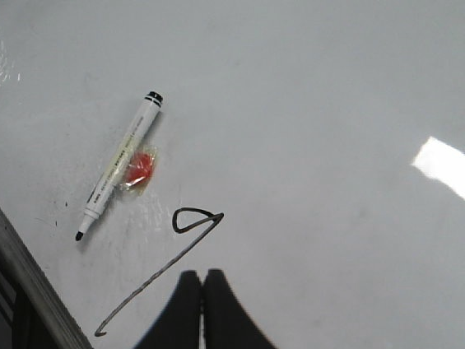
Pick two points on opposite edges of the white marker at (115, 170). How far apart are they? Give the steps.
Physical size ~ 14.7 cm
Endpoints: (76, 240), (158, 94)
Apparent size = sqrt((158 - 76)**2 + (240 - 94)**2) = 167 px
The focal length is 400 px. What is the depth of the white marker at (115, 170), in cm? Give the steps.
Distance = focal length * physical size / apparent size = 400 * 14.7 / 167 = 35.2 cm
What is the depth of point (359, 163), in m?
0.295
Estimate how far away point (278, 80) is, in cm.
34.2
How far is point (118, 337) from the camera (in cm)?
31.0
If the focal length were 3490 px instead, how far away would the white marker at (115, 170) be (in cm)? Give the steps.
Distance = focal length * physical size / apparent size = 3490 * 14.7 / 167 = 307.2 cm
